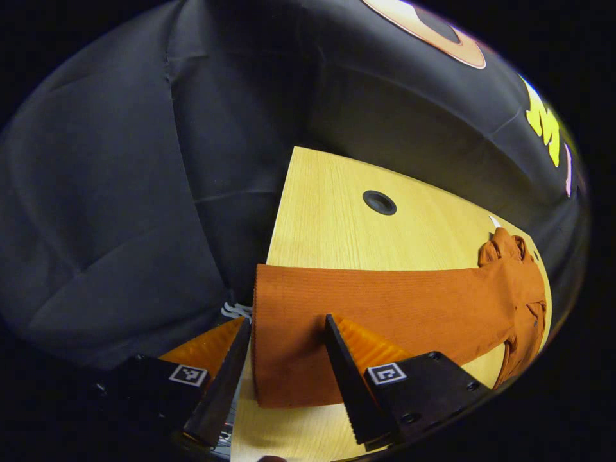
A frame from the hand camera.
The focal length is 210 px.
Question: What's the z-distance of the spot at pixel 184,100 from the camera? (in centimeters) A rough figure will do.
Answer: about 21 centimeters

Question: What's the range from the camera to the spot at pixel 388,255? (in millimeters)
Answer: about 230 millimeters

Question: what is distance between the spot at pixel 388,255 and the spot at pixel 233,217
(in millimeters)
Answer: about 339 millimeters

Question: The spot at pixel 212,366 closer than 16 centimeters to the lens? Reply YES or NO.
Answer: YES

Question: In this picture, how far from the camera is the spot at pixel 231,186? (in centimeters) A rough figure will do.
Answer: about 38 centimeters

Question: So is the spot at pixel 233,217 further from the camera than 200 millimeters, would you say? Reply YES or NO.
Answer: YES

